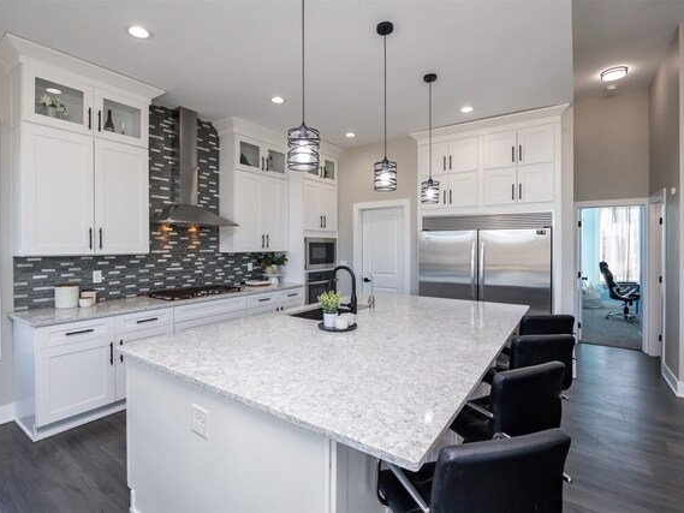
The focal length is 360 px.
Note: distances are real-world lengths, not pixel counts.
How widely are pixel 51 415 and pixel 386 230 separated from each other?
4173 mm

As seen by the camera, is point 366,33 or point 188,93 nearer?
point 366,33

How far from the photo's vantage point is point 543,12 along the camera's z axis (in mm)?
2351

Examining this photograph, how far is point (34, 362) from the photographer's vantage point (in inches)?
98.6

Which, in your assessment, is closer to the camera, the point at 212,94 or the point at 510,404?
the point at 510,404

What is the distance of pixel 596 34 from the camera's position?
3.29 metres

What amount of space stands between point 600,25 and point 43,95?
4.63 metres

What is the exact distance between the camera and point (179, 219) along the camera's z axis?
353 centimetres

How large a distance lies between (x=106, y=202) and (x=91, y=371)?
4.59 feet

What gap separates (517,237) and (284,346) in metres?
3.37

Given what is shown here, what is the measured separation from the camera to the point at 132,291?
141 inches

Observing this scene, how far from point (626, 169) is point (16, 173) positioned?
639cm

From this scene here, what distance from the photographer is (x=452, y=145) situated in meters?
4.67

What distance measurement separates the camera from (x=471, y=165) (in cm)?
455

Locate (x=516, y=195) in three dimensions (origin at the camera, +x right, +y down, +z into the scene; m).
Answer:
(2.04, -0.72, 4.24)

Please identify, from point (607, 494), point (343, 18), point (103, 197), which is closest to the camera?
point (607, 494)

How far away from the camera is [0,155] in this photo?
2.78 meters

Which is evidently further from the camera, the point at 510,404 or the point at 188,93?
the point at 188,93

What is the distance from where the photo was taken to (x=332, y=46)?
269cm

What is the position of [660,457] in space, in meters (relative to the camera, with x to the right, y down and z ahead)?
(2.06, 1.30, 2.35)

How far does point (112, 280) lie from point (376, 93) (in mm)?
3124

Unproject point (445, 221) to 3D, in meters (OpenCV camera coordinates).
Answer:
(1.35, -0.46, 4.74)

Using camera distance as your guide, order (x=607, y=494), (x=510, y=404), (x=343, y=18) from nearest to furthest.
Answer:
(x=510, y=404) → (x=607, y=494) → (x=343, y=18)
